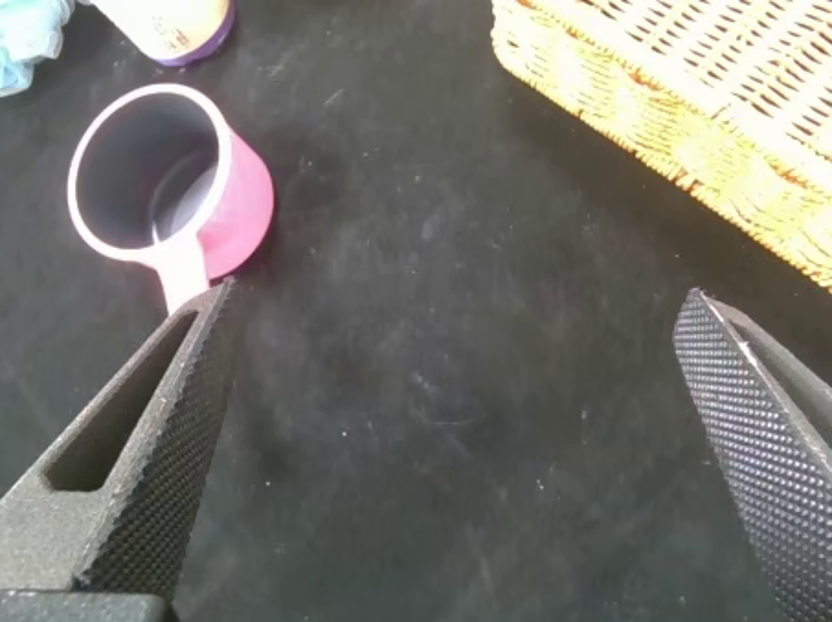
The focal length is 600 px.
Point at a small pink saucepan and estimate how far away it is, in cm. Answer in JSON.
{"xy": [168, 177], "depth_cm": 34.4}
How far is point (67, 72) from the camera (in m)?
0.38
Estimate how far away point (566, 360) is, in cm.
26.4
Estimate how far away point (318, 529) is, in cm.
27.9
